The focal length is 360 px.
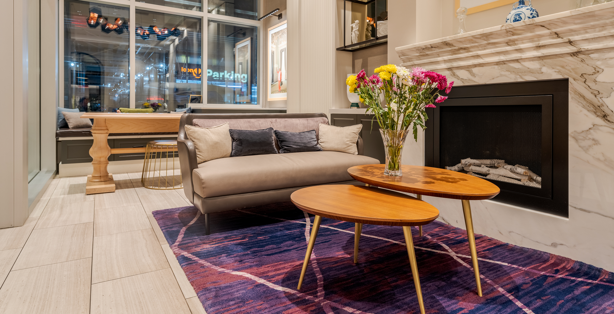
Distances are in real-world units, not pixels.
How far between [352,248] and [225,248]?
805 mm

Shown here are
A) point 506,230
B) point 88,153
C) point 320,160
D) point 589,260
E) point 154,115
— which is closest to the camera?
point 589,260

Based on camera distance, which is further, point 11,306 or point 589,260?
point 589,260

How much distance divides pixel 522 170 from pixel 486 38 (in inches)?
37.0

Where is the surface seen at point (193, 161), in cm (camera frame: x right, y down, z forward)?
(-84, 4, 265)

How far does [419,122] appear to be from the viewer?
196cm

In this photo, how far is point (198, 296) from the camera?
1.67m

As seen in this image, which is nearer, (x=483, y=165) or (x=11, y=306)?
(x=11, y=306)

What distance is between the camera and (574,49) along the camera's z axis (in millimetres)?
2057

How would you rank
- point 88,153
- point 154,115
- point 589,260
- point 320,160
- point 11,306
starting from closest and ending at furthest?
1. point 11,306
2. point 589,260
3. point 320,160
4. point 154,115
5. point 88,153

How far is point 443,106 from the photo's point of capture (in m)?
2.99

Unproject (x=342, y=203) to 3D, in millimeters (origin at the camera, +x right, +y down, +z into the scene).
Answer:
(164, 215, 1671)

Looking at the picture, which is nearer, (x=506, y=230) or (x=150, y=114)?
(x=506, y=230)

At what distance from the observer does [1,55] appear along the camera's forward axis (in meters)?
2.52

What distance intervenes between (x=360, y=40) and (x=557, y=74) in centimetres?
288

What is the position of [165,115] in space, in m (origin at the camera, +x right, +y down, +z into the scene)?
(-1.59, -0.46, 4.03)

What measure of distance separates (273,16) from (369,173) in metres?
5.72

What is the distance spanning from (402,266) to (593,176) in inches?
47.1

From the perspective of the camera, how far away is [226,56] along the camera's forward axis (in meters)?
7.17

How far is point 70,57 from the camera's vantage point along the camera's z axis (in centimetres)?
564

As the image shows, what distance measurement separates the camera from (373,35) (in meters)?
4.43

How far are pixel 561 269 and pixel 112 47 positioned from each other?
660 cm

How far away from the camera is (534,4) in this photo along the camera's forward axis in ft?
8.58
